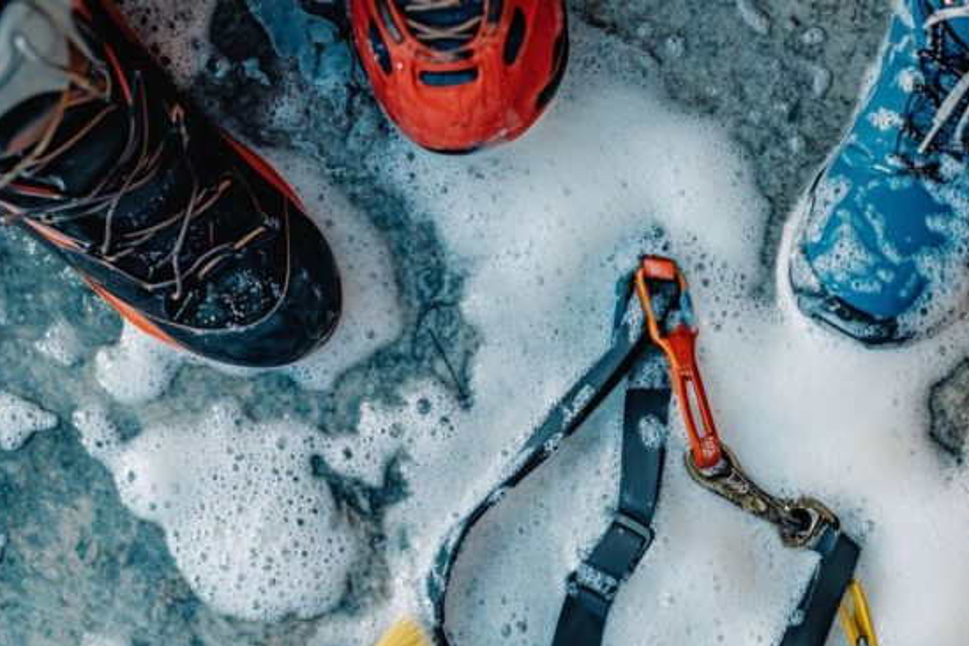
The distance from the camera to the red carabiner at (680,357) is 92.6 centimetres.
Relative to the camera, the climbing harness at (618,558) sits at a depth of 95.3 centimetres.
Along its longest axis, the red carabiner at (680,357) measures 12.0 centimetres.
